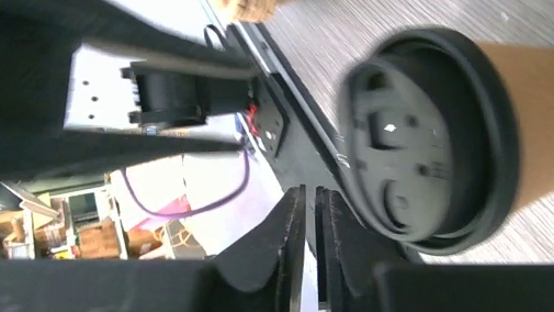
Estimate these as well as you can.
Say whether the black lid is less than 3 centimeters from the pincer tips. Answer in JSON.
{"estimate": false}
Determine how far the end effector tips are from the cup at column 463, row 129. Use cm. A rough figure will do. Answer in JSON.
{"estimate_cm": 6}
